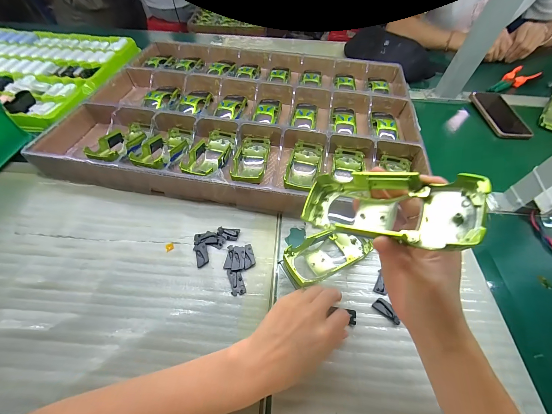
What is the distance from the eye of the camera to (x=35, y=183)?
1.328ft

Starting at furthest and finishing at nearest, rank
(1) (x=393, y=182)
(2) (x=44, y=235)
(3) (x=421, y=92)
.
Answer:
1. (3) (x=421, y=92)
2. (2) (x=44, y=235)
3. (1) (x=393, y=182)

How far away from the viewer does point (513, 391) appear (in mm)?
245

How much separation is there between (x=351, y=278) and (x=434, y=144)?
638 mm

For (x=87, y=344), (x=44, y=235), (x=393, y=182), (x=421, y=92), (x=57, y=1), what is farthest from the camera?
(x=57, y=1)

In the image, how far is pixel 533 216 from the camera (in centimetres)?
36.9

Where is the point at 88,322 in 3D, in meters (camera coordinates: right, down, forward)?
(-0.222, 0.137, 0.275)

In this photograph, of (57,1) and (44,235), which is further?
(57,1)

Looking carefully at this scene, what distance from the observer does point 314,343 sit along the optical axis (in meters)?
0.210

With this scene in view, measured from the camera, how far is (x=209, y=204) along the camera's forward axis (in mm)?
377

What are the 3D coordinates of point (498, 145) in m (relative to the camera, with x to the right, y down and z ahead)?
(0.610, -0.169, 0.637)

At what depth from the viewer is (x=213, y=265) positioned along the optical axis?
31.3 cm

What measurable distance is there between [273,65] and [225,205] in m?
0.431

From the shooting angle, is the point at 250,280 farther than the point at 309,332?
Yes

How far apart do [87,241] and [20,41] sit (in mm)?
769

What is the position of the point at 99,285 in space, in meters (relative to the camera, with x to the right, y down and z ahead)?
(-0.228, 0.101, 0.301)

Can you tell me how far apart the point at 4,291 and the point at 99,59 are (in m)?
0.621

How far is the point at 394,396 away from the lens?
242 millimetres

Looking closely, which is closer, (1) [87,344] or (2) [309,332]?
(2) [309,332]

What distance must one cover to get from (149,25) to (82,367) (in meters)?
2.209

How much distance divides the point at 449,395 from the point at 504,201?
0.355 m

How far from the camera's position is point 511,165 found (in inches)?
24.53

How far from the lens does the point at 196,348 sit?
0.257 m
